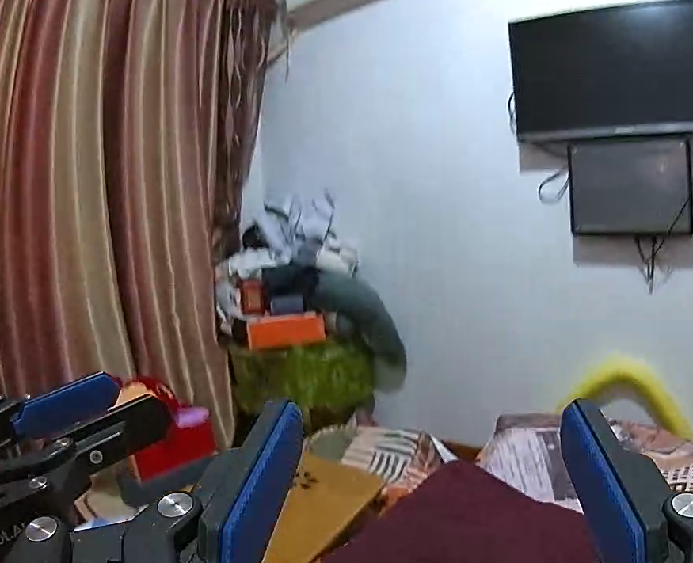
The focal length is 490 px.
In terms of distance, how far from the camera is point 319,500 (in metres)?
0.931

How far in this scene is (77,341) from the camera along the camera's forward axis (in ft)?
5.192

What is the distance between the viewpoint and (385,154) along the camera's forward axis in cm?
190.8

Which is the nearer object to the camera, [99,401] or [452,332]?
[99,401]

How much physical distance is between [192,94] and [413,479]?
70.63 inches

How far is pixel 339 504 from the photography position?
0.919 m

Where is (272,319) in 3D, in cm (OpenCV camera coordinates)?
(-25.9, 13.1, 169.4)

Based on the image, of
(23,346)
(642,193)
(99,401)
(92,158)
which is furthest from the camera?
(92,158)

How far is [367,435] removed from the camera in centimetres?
128.5

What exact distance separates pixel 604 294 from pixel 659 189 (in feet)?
1.286

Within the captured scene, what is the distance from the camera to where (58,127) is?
1543 millimetres

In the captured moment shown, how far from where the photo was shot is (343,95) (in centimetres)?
202.1

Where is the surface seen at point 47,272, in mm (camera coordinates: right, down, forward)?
(-1077, -33, 1514)

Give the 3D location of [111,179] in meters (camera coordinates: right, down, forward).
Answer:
(-0.946, -0.397, 1.756)

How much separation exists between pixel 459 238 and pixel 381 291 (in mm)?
418

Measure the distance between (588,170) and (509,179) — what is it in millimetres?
309

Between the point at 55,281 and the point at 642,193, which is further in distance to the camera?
the point at 55,281

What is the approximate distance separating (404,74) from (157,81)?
3.420 feet

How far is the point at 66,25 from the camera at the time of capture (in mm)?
1503

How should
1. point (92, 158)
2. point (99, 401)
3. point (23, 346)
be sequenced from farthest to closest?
point (92, 158), point (23, 346), point (99, 401)

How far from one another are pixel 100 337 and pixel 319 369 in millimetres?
842

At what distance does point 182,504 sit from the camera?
7.7 cm

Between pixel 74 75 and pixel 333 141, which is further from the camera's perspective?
pixel 333 141
